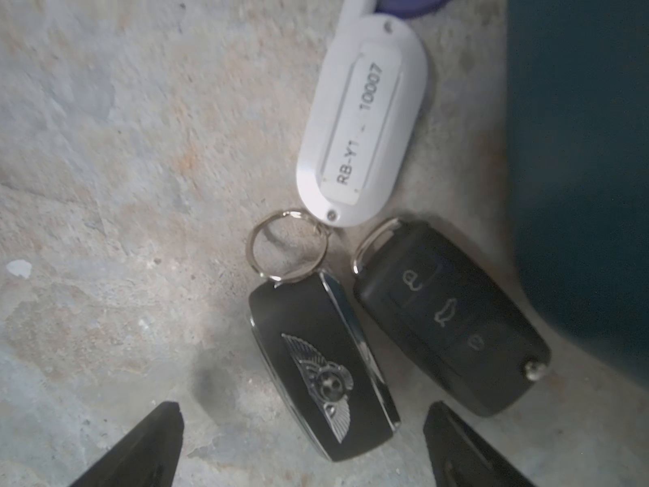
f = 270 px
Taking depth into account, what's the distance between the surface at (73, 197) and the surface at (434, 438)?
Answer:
Approx. 14.8 cm
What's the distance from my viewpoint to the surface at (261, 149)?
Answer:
Approx. 9.4 cm
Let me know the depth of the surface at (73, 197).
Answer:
Approx. 9.3 cm
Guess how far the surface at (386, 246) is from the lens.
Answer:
Approx. 8.9 cm
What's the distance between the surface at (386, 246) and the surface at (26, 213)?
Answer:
Approx. 13.1 cm
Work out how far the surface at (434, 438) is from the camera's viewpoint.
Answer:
Approx. 9.0 cm
